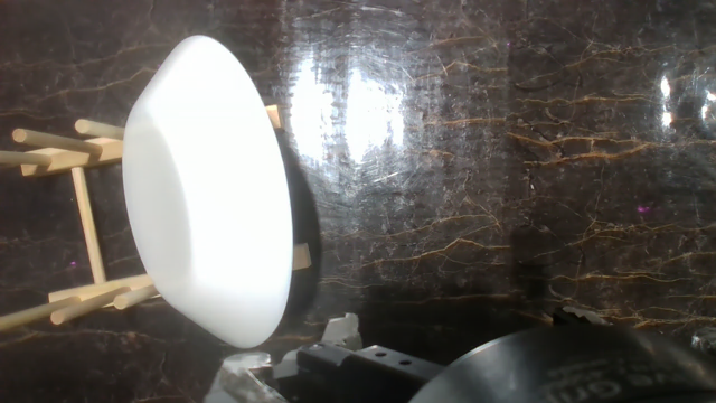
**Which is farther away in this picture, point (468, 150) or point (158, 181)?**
point (468, 150)

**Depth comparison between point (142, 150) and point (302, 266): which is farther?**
point (302, 266)

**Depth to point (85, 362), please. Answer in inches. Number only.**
16.9

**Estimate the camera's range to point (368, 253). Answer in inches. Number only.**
16.7

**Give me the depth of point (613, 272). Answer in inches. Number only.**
16.7

